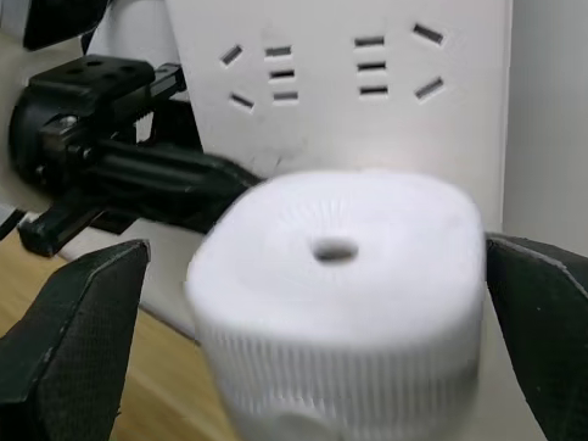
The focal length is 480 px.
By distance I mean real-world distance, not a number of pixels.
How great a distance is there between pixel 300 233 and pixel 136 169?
2.74 inches

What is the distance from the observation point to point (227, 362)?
87 millimetres

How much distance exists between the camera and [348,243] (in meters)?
0.10

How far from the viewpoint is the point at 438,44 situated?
11.2 cm

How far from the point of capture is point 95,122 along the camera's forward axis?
151 mm

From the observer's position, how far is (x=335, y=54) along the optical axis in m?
0.12

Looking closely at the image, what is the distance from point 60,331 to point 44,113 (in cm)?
11.3

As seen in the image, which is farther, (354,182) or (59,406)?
(354,182)

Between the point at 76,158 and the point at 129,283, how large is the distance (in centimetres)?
7.9

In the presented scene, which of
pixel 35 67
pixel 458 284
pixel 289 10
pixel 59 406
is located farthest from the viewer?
pixel 35 67

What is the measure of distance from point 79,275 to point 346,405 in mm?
49

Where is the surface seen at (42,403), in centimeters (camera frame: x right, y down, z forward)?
(-3.2, 2.3, 5.8)

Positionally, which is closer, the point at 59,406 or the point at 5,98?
the point at 59,406

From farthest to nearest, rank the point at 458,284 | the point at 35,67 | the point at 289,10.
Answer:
1. the point at 35,67
2. the point at 289,10
3. the point at 458,284

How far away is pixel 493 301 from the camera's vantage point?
0.306ft

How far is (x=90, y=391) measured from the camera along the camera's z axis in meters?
0.07

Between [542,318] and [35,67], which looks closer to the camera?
[542,318]

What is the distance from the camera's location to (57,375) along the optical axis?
0.204 ft

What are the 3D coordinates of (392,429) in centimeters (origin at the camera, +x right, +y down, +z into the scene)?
(1.7, 3.6, 8.3)

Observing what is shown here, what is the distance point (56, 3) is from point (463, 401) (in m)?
0.16

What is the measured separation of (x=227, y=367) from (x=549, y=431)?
0.06m

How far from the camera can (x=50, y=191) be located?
6.58 inches

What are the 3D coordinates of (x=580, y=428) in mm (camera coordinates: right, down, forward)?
(42, 30, 71)
